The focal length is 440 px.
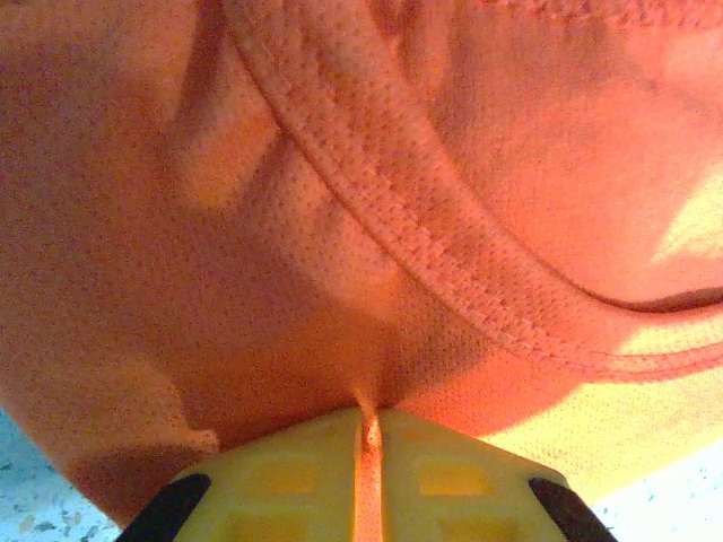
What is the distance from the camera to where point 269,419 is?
0.275ft

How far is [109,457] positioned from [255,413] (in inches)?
1.01

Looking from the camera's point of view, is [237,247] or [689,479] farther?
[689,479]

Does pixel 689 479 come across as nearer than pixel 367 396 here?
No

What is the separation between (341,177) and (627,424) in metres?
0.101

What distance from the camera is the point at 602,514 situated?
15.3cm

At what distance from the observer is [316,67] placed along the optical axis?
6.7 cm

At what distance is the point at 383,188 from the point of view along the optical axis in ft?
0.247

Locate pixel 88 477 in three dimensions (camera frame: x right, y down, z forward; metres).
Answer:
(-0.048, 0.036, 0.076)

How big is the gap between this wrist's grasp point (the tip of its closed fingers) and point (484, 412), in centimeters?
2.6

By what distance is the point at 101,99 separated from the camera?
0.062 m

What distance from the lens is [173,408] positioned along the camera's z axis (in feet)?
0.253

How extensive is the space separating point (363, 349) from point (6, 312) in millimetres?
58

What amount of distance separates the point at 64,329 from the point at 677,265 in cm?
13.1

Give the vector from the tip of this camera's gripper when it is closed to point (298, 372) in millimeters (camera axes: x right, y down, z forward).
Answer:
(-13, -15, -11)

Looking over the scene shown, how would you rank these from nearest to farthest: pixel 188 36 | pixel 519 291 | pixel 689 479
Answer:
pixel 188 36
pixel 519 291
pixel 689 479

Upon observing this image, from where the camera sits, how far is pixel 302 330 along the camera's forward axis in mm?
80

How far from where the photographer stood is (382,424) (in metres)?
0.080

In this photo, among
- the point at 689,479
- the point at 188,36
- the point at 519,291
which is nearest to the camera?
the point at 188,36

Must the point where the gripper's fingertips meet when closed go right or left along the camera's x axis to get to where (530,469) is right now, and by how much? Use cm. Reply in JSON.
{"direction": "right", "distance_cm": 2.4}

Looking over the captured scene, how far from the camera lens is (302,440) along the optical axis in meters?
0.074

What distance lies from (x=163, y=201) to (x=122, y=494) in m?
0.053

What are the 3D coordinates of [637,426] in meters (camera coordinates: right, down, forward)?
(0.074, 0.042, 0.116)

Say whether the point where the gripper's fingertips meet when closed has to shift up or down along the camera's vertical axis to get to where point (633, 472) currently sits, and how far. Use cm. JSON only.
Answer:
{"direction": "down", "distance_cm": 2.4}

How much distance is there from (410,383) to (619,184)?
63 millimetres

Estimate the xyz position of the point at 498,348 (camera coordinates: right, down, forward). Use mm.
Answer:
(28, 16, 90)
